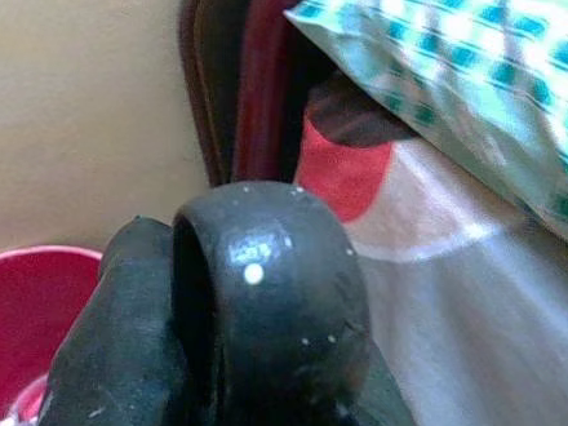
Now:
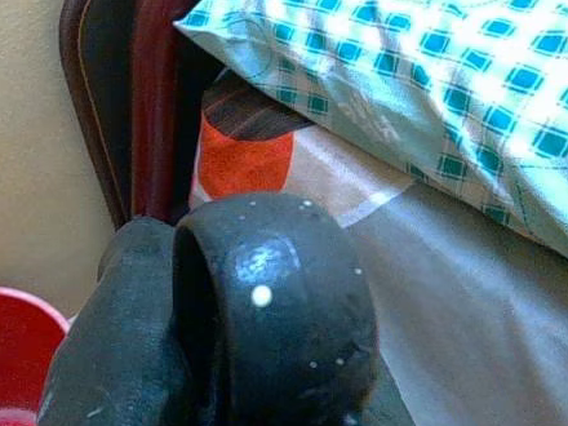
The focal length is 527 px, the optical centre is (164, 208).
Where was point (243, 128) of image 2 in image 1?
[344, 132]
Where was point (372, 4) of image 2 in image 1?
[502, 3]
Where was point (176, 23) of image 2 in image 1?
[286, 13]
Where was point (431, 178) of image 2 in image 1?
[539, 216]
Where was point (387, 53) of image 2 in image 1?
[506, 62]
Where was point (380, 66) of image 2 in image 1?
[495, 76]
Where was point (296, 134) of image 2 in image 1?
[395, 145]
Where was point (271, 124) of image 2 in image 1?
[374, 131]
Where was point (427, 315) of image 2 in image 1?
[511, 378]
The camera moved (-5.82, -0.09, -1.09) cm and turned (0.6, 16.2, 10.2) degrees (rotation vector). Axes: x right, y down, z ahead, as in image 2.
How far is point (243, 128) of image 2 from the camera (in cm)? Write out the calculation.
In image 1: (344, 132)
Lens distortion: small
Corrected for the turn = (344, 132) rotated by (-0.6, -16.2, -10.2) degrees = (174, 125)
Disparity in x = 174 − 243 = -69 px
Pixels from centre = 174 − 164 = 10 px
Depth = (focal length × move right − pixels from centre × move ahead) / disparity = (527 × (-5.82) − 10 × (-1.09)) / (-69) = (-3067.14 − (-10.9)) / (-69) = -3056.24 / (-69) = 44.3 cm
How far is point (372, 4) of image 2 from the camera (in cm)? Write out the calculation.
In image 1: (502, 3)
Lens distortion: small
Corrected for the turn = (502, 3) rotated by (-0.6, -16.2, -10.2) degrees = (285, -5)
Disparity in x = 285 − 372 = -87 px
Pixels from centre = 285 − 164 = 121 px
Depth = (focal length × move right − pixels from centre × move ahead) / disparity = (527 × (-5.82) − 121 × (-1.09)) / (-87) = (-3067.14 − (-131.89)) / (-87) = -2935.25 / (-87) = 33.7 cm
